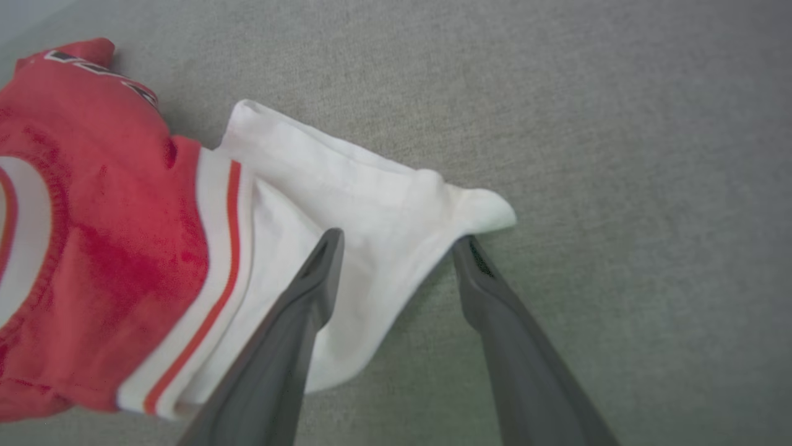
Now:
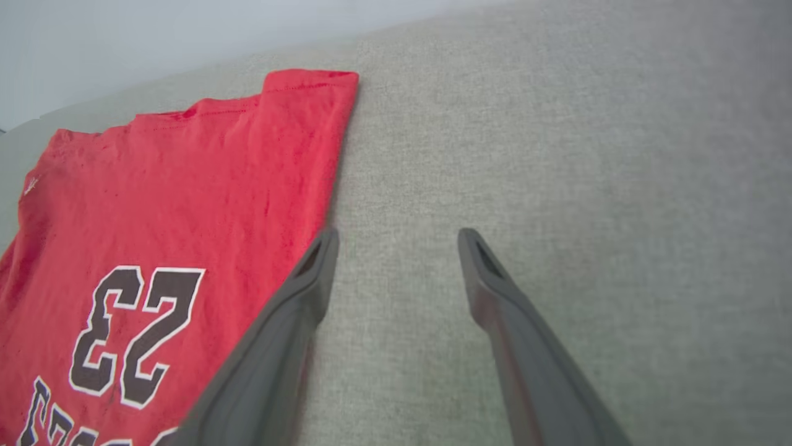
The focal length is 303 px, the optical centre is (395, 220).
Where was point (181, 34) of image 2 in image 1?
out of view
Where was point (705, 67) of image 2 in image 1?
out of view
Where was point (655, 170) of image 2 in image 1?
out of view
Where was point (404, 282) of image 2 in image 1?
[284, 23]
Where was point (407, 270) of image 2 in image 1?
[287, 16]
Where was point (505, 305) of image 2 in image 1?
on the gripper
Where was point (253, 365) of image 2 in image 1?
on the gripper
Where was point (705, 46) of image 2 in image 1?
out of view
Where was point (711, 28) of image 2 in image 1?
out of view
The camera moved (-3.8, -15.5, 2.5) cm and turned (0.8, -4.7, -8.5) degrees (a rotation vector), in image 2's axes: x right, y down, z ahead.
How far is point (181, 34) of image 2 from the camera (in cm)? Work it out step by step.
Same point in image 1: out of view, so can't triangulate
Depth ≈ 43.3 cm
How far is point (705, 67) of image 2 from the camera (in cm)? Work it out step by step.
Same point in image 1: out of view, so can't triangulate
Depth ≈ 17.4 cm
